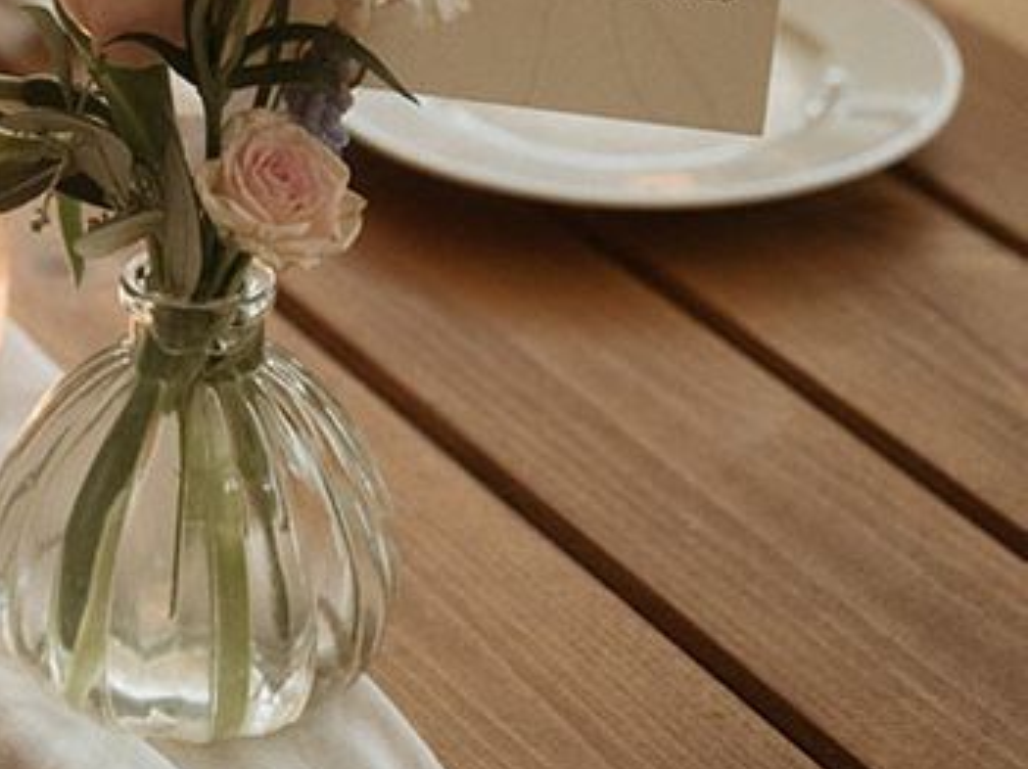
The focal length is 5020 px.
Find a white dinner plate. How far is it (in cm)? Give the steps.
Pixel: (806, 142)
Endpoints: (371, 148), (958, 66)
Span in pixels = sqrt((958 - 371)^2 + (148 - 66)^2) = 593 px
Real span: about 14.9 cm
Distance from the camera = focal length * real span / span in pixels = 5020 * 14.9 / 593 = 126.1 cm
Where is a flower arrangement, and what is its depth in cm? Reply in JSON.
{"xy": [198, 201], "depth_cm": 99.2}
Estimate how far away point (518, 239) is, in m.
1.231
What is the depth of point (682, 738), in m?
1.038
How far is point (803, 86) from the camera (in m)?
1.292
